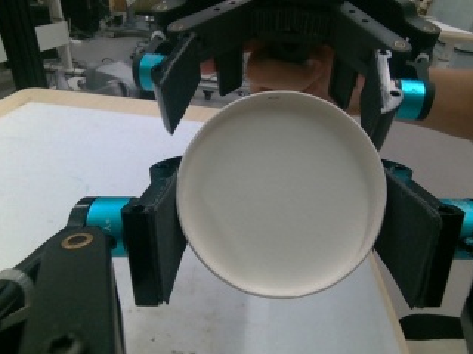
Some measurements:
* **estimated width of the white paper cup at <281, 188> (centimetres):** 5.5
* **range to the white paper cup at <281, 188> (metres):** 0.089
